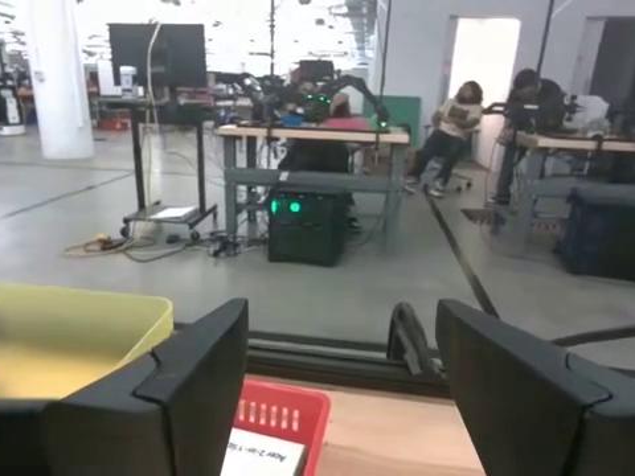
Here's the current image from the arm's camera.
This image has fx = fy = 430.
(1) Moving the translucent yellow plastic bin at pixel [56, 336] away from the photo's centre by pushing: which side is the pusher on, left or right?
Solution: right
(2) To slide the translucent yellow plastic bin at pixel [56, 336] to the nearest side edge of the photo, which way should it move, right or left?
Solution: left
